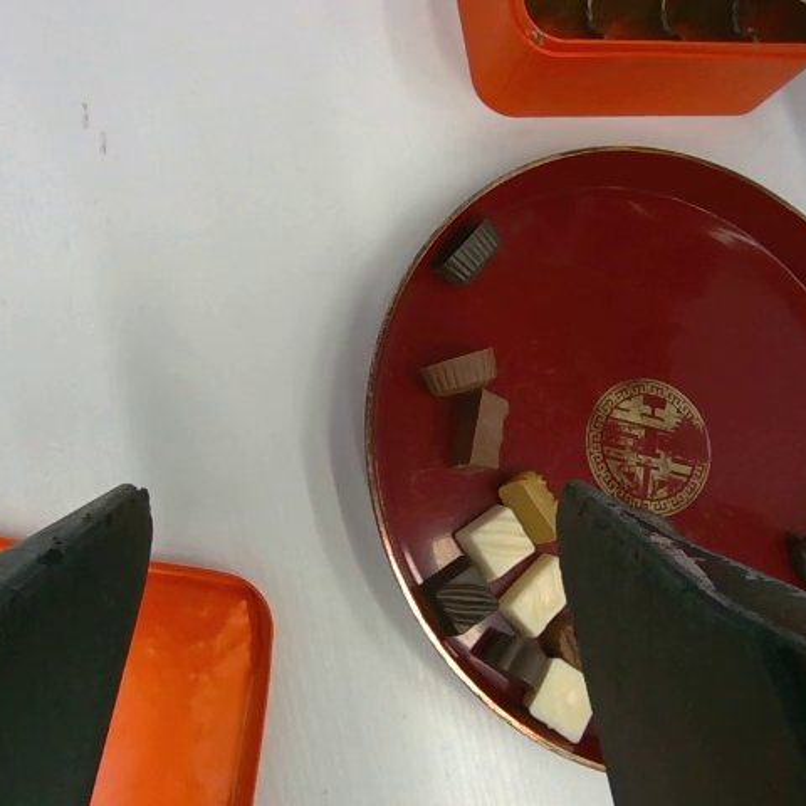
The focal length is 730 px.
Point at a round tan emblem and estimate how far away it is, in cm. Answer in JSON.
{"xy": [648, 440], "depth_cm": 36.2}
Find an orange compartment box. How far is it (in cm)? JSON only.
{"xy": [544, 74], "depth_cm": 35.2}
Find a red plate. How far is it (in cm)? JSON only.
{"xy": [667, 298], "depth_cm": 38.1}
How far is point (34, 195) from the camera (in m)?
0.323
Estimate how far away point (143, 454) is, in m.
0.313
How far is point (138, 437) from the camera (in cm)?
31.3
